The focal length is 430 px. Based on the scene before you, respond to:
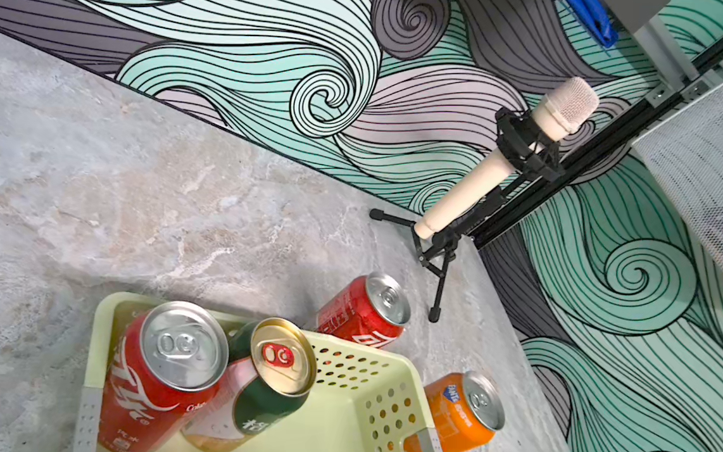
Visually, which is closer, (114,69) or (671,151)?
(114,69)

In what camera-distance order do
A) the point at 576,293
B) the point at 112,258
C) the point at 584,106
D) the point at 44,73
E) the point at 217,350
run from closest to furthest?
the point at 217,350 < the point at 112,258 < the point at 44,73 < the point at 584,106 < the point at 576,293

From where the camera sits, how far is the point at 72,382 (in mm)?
269

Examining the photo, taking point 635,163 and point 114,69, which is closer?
point 114,69

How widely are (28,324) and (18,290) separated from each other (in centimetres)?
2.9

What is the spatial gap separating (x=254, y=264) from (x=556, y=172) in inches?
13.84

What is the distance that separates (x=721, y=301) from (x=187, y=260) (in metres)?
0.75

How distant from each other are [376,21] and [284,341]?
18.10 inches

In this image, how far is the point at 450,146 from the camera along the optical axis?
0.80m

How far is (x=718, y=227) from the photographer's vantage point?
0.65 metres

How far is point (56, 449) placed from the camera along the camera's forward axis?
23.7cm

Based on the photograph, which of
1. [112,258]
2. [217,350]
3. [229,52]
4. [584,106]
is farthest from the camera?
[229,52]

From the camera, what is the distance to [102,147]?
420 mm

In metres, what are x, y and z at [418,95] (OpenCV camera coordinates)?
(0.077, -0.179, 0.708)

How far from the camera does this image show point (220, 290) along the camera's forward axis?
0.42 metres

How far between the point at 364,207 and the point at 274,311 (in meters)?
0.31

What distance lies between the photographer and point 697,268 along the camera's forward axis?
0.74 meters

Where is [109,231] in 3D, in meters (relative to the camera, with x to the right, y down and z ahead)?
(-0.237, 0.004, 0.366)

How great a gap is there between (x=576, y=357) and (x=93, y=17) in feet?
2.86

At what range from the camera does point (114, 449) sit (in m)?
0.25

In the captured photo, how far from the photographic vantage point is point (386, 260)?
669mm

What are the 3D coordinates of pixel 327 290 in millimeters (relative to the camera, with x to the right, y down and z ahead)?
(-46, 78, 533)

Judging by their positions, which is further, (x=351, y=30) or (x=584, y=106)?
(x=351, y=30)
